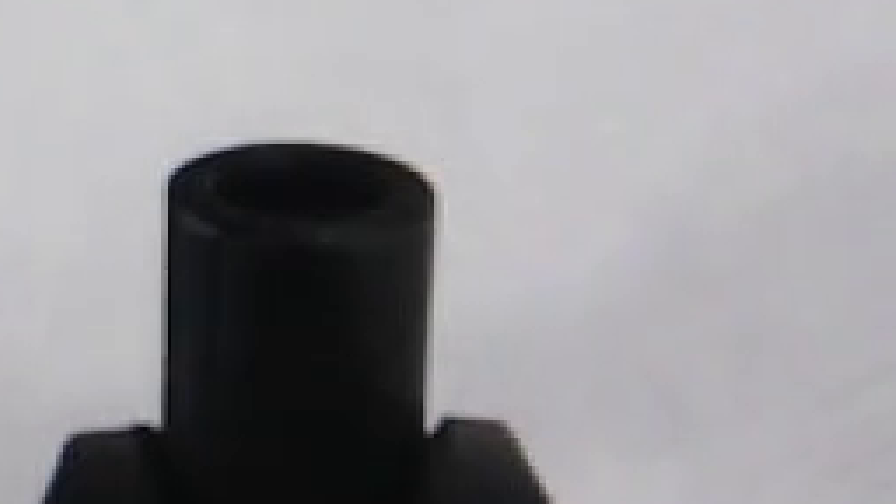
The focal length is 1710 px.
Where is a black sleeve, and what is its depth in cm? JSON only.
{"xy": [295, 295], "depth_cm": 10.6}
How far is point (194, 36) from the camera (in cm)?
54.4
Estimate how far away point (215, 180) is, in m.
0.12
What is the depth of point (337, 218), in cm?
11.0
